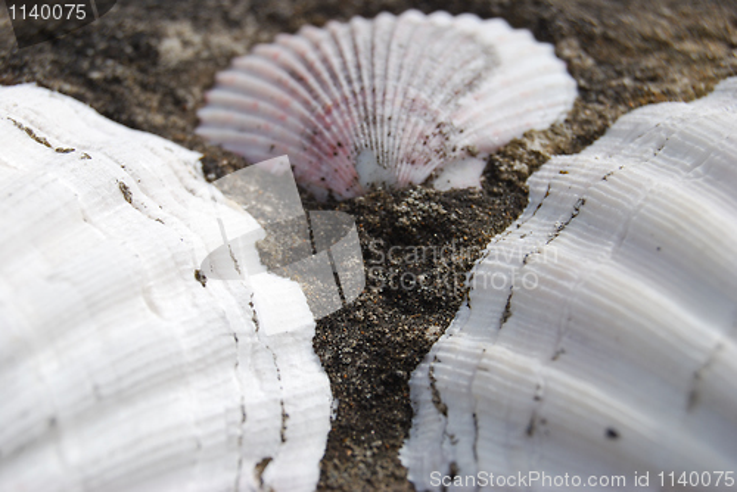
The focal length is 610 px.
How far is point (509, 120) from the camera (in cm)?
8.5
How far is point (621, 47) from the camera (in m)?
0.10
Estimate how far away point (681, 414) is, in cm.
5.8
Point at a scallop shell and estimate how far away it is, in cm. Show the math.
Position in the image: (386, 99)
Edge pixels: (201, 117), (572, 84)
Apparent size = √((572 - 201)² + (117 - 84)²) = 372 px
Physical size ≈ 5.3 cm
Distance from the camera = focal length × physical size / apparent size = 610 × 5.3 / 372 = 8.7 cm
